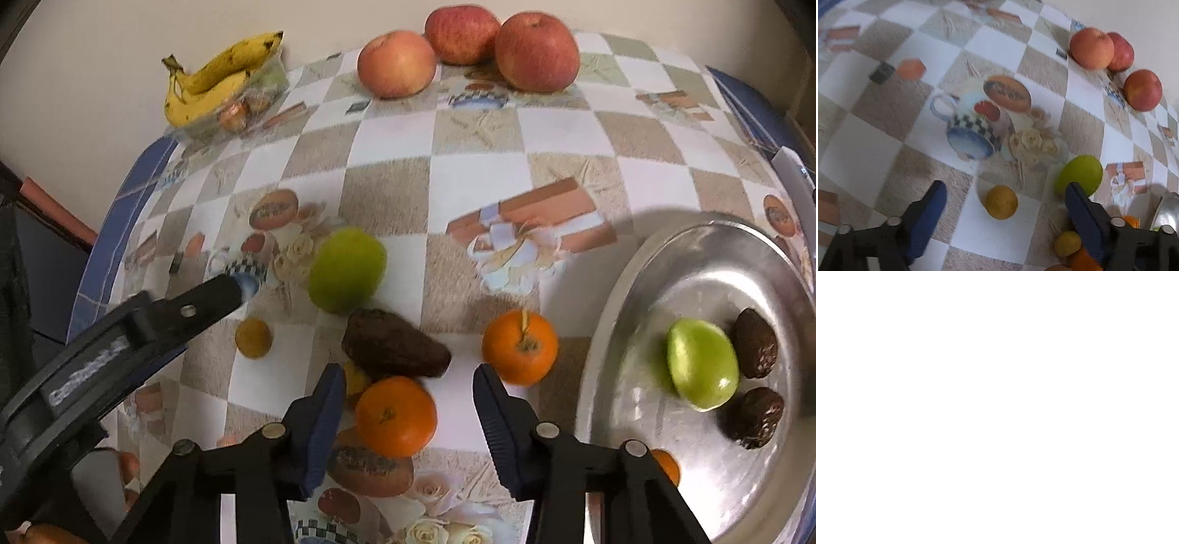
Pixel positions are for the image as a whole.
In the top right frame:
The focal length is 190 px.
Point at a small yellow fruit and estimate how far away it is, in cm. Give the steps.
Pixel: (1001, 202)
Edges: (989, 214), (1013, 190)
Apparent size = √((1013 − 989)² + (214 − 190)²) = 34 px
Physical size ≈ 2.5 cm
Distance from the camera = focal length × physical size ÷ apparent size = 190 × 2.5 ÷ 34 = 14.0 cm
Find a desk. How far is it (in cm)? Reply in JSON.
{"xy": [846, 112], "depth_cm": 13.0}
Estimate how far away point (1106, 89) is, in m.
0.27
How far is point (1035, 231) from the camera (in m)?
0.15
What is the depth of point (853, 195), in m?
0.11
